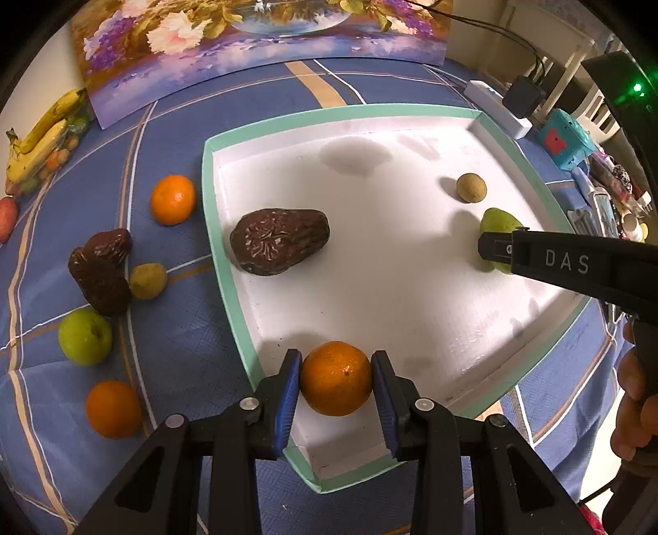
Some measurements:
the dark brown avocado breadth (inches): 1.3
the green fruit at (499,224) camera distance (inches): 5.6
estimated depth of the white tray (inches): 5.5
depth to the small yellow fruit at (148,281) (inches): 4.9
